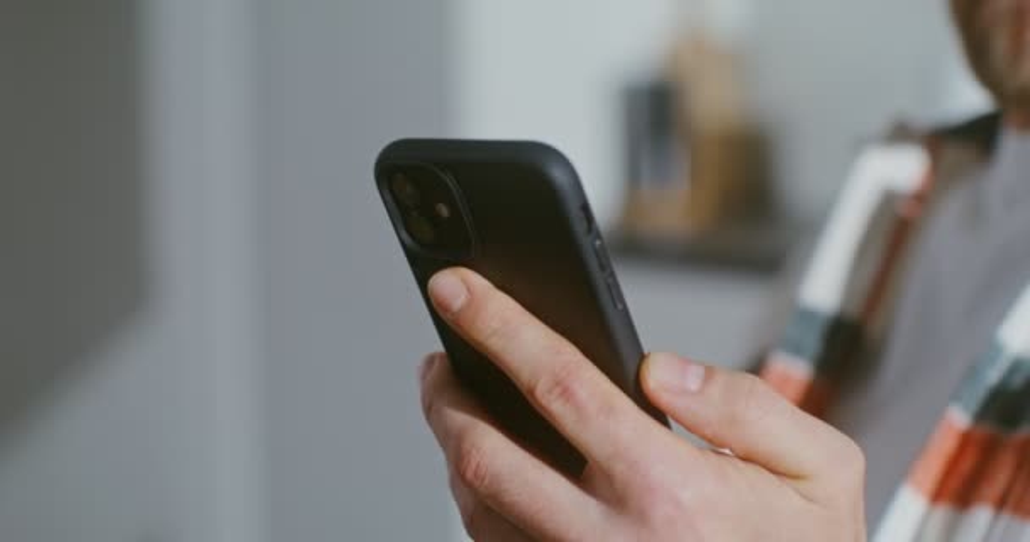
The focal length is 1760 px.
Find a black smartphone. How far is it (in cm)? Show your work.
Position in the image: (519, 258)
Edge pixels: (437, 139), (664, 424)
Size in pixels = sqrt((664 - 437)^2 + (424 - 139)^2) = 364 px
True size: about 11.6 cm
Depth = focal length * true size / size in pixels = 1760 * 11.6 / 364 = 56.1 cm
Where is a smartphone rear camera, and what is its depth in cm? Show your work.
Position in the image: (429, 210)
Edge pixels: (398, 166), (463, 258)
Size in pixels = sqrt((463 - 398)^2 + (258 - 166)^2) = 113 px
True size: about 3.7 cm
Depth = focal length * true size / size in pixels = 1760 * 3.7 / 113 = 57.6 cm
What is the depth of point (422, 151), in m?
0.557
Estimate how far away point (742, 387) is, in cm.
54.8
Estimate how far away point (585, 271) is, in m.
0.547
